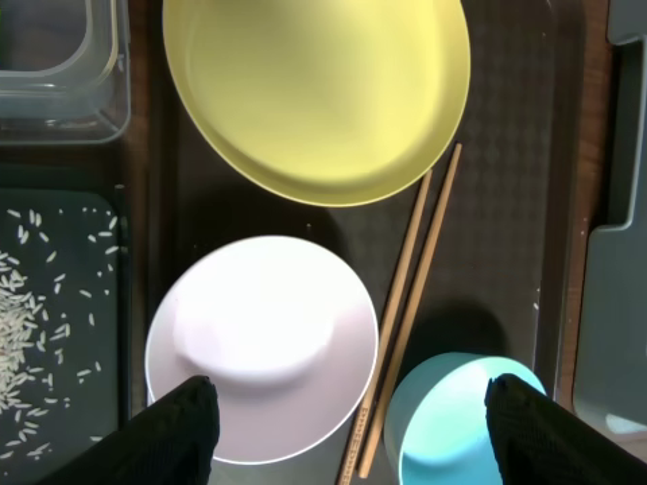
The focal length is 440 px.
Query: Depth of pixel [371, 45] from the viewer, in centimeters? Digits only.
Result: 27.4
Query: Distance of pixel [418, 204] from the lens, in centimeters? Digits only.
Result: 29.4
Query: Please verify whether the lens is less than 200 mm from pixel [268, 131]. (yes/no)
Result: no
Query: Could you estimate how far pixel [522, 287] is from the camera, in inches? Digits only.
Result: 13.1
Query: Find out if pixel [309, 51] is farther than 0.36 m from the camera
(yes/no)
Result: no
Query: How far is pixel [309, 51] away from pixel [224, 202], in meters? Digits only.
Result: 0.103
